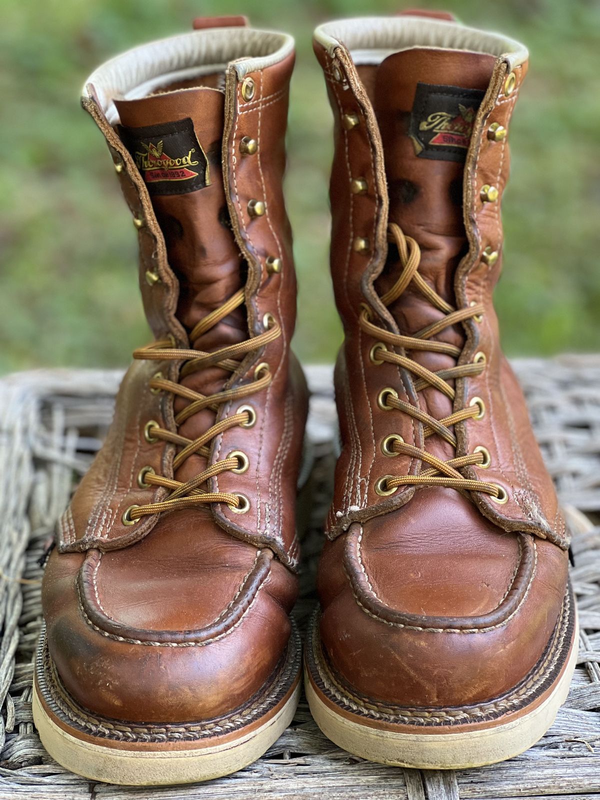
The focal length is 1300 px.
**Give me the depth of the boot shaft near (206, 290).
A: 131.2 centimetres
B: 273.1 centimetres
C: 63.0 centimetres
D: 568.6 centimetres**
C

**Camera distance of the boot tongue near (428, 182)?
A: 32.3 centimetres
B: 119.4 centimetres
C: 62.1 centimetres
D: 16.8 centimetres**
C

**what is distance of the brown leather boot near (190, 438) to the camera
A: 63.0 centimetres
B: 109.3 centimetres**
A

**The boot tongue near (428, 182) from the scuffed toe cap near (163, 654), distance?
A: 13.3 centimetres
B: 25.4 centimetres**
B

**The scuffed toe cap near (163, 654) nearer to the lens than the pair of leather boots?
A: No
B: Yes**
B

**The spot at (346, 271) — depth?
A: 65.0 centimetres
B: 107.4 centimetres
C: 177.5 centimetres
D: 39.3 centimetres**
A

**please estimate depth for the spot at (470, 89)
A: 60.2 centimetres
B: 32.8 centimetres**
A

